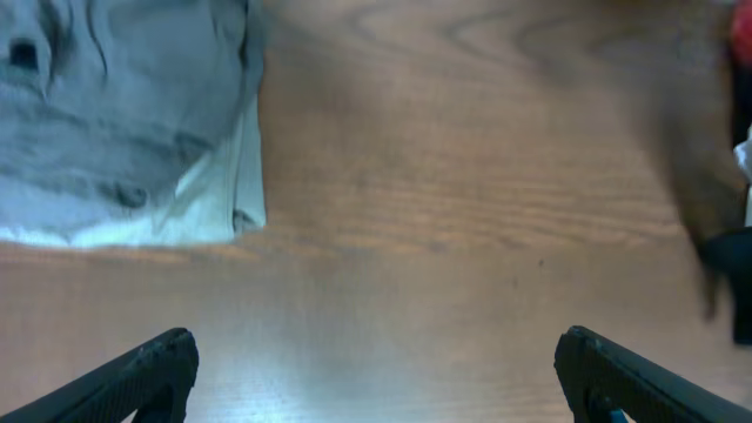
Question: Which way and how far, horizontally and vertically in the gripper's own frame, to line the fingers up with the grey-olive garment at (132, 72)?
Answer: left by 187 mm, up by 41 mm

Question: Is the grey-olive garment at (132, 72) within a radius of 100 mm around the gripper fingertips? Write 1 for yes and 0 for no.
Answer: 0

